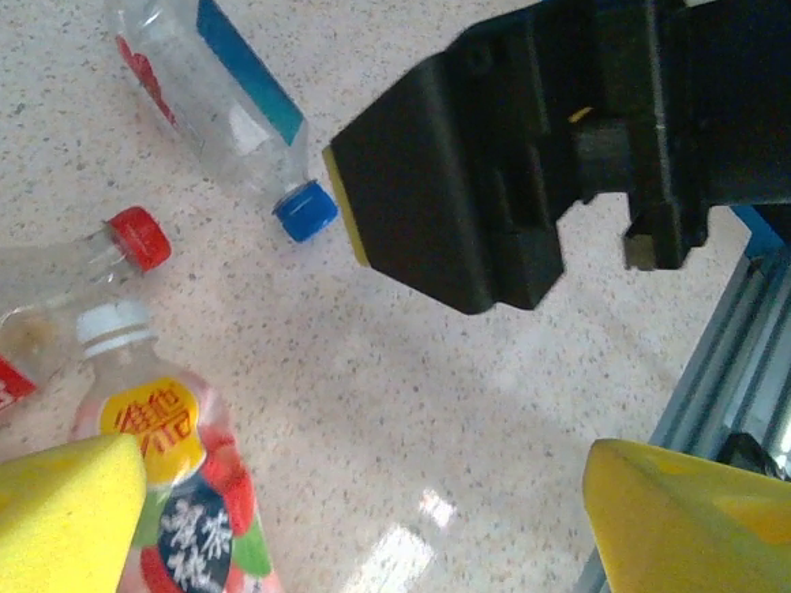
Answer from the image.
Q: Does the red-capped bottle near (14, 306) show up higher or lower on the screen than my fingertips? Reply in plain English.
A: In the camera image, the red-capped bottle near (14, 306) appears higher than the fingertips.
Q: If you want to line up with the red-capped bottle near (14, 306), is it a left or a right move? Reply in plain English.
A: Compared with the jaws, the red-capped bottle near (14, 306) is off to the left.
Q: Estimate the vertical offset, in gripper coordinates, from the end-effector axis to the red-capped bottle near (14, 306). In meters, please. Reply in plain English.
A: In the gripper frame, the vertical correction needed to align with the red-capped bottle near (14, 306) is 0.033 meters down.
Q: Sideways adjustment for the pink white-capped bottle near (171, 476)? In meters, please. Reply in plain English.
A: Lining my fingers up with the pink white-capped bottle near (171, 476) takes a sideways move of 0.071 meters left.
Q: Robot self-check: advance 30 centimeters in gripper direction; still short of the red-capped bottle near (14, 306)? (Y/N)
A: N
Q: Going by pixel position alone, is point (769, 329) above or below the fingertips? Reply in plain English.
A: Point (769, 329) appears above the fingertips in the 2D image.
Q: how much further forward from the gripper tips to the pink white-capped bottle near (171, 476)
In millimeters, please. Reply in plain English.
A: The approach depth from the fingertips to the pink white-capped bottle near (171, 476) is about 73 millimeters.
